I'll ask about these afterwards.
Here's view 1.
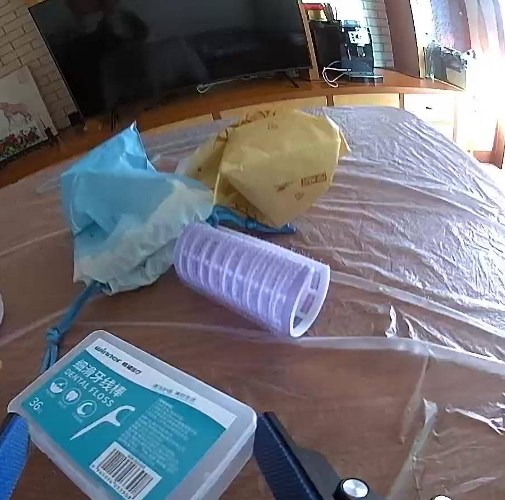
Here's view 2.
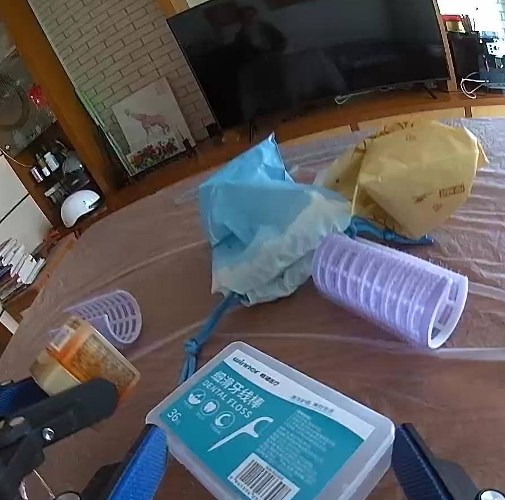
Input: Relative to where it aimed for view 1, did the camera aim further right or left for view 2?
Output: left
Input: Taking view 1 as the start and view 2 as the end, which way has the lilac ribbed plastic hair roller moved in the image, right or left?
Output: right
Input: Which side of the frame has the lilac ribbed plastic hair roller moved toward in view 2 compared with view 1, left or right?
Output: right
